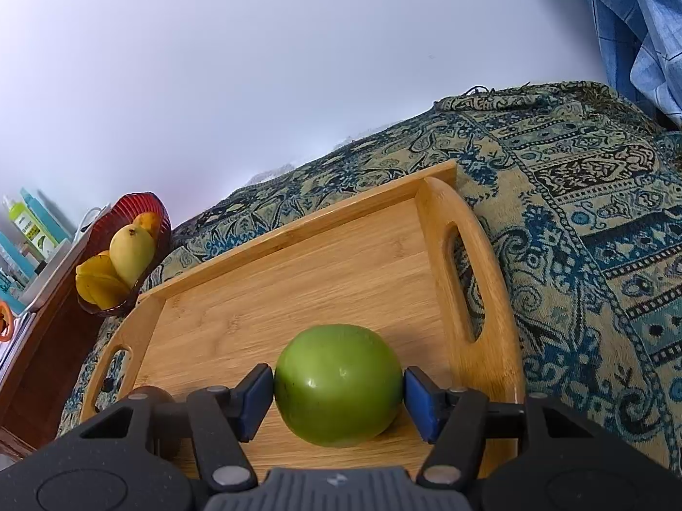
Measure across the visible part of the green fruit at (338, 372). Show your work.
Physical size ≈ 4.9 cm
Edges: (338, 323), (338, 447)
Apparent size = 447 - 323 = 124 px
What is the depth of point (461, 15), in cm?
41.0
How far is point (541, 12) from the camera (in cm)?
37.9
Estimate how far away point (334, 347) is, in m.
0.132
